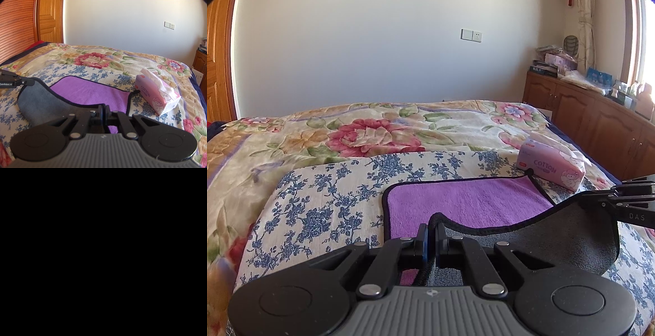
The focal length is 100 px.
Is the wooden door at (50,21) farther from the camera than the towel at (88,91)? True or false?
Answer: true
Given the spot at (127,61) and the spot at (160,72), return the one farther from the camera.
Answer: the spot at (127,61)
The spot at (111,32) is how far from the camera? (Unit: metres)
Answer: 1.38 meters
